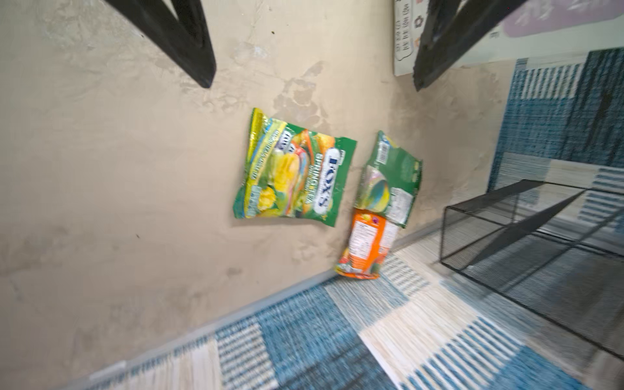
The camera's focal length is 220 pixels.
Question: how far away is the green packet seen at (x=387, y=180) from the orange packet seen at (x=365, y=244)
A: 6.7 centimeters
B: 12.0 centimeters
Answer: B: 12.0 centimeters

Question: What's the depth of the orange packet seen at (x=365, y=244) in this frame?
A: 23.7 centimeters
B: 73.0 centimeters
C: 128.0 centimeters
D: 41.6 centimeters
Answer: D: 41.6 centimeters

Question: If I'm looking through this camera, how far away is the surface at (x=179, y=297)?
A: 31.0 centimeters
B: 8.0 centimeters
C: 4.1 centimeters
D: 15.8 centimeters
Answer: A: 31.0 centimeters

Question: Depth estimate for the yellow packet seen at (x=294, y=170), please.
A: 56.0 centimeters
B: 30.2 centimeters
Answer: B: 30.2 centimeters

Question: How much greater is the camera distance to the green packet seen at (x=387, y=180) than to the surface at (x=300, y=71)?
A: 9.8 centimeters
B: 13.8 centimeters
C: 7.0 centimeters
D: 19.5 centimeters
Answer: A: 9.8 centimeters

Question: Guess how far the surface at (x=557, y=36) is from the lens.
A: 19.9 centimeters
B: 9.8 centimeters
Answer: A: 19.9 centimeters

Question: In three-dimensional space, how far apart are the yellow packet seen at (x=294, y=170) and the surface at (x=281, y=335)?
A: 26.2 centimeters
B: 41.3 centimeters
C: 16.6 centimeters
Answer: A: 26.2 centimeters

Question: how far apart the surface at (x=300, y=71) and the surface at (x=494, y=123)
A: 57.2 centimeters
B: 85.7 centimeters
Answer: A: 57.2 centimeters

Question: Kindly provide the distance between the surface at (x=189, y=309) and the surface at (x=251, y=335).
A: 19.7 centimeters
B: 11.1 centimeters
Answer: B: 11.1 centimeters

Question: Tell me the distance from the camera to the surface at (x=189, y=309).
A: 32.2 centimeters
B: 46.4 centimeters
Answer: A: 32.2 centimeters

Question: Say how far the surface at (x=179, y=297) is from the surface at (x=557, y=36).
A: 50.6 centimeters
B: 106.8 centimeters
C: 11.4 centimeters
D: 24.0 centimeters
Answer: A: 50.6 centimeters

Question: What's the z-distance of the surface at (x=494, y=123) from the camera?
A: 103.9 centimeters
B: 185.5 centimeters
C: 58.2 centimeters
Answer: C: 58.2 centimeters

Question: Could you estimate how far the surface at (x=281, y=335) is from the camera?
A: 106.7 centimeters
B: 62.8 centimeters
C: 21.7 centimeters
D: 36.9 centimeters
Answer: D: 36.9 centimeters

